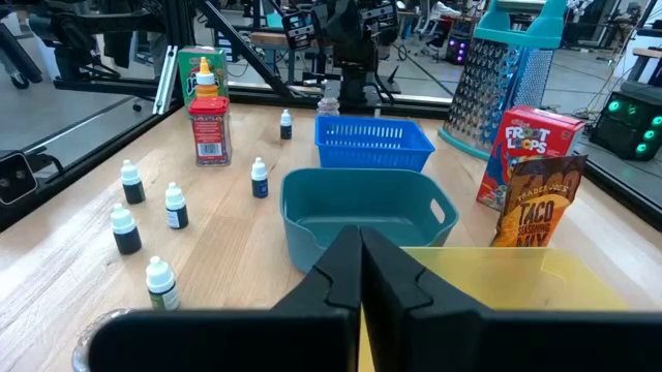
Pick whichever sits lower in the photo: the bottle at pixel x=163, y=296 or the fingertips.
the bottle at pixel x=163, y=296
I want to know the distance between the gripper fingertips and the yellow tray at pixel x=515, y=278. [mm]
about 200 millimetres
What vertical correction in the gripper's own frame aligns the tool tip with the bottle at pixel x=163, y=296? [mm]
down 105 millimetres
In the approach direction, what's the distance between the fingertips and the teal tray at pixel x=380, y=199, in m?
about 0.243 metres
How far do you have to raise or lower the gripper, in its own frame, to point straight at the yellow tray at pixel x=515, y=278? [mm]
down 99 millimetres
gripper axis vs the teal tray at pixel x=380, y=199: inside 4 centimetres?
no
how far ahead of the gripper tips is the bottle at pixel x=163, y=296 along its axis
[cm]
about 10.2 centimetres
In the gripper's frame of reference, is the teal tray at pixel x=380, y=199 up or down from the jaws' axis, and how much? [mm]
down 90 millimetres
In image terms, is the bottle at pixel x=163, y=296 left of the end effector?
yes
